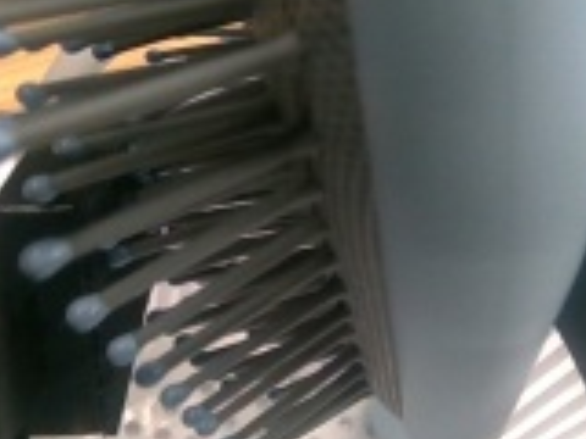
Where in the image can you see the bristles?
(144, 173)

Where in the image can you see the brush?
(474,82)

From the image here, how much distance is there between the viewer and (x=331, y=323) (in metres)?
0.094

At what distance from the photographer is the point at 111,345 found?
0.276ft

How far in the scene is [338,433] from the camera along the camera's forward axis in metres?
0.227

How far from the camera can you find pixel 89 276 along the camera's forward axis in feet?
0.277
